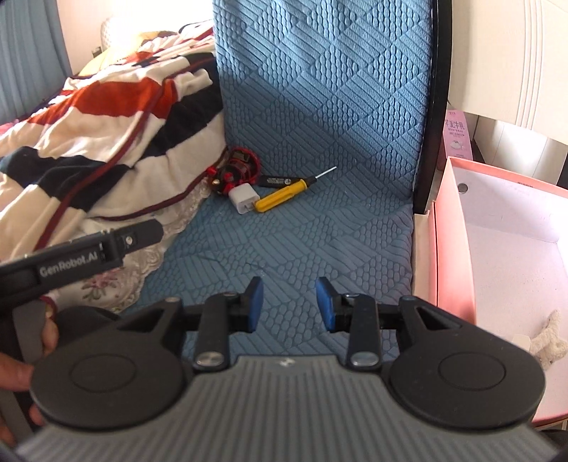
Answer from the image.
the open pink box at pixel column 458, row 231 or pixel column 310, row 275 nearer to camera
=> the open pink box at pixel column 458, row 231
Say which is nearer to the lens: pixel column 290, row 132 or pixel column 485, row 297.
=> pixel column 485, row 297
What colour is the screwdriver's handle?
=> Yellow
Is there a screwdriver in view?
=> Yes, a screwdriver is lying on the quilted fabric.
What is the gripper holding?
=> Nothing
